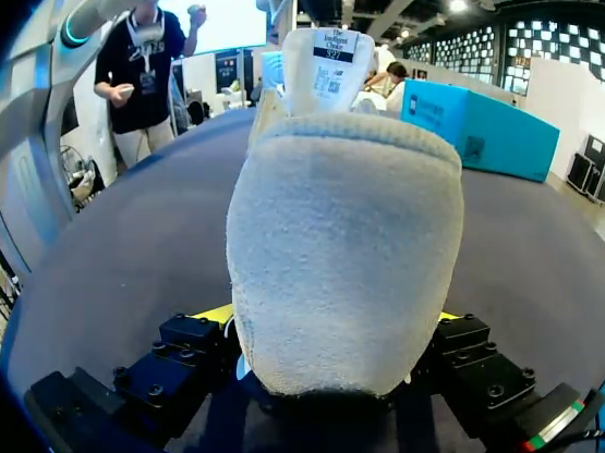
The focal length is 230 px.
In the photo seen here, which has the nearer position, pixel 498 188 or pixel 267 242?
pixel 267 242

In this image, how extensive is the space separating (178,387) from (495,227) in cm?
29.8

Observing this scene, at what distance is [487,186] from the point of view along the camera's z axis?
0.892ft

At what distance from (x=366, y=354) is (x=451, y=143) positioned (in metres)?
0.41

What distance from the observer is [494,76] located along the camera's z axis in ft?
11.30

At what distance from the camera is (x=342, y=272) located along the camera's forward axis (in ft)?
0.17

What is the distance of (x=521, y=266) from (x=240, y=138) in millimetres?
520

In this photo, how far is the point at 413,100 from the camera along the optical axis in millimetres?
480

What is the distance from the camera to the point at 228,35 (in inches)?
49.43

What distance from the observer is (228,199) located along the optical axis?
0.26m

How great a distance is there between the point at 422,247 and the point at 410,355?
3.7cm

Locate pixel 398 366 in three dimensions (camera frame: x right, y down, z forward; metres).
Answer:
(0.029, 0.045, 0.058)

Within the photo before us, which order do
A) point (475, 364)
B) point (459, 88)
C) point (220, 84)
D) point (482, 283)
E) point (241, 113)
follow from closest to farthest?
point (475, 364)
point (482, 283)
point (459, 88)
point (241, 113)
point (220, 84)

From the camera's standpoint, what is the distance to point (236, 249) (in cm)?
6.1

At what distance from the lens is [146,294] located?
0.15m

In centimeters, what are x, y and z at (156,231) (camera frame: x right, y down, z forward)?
(-15.7, 0.6, 21.1)

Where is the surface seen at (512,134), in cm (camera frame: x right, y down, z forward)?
(38.2, -17.0, 26.2)

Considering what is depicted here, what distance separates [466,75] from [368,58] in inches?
272.63

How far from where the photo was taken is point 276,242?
5.5 cm

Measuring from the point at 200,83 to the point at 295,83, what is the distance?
15.019 ft

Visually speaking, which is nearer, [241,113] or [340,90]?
[340,90]

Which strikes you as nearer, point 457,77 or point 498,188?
point 498,188

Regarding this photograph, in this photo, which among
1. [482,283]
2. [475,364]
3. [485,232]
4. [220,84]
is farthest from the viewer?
[220,84]
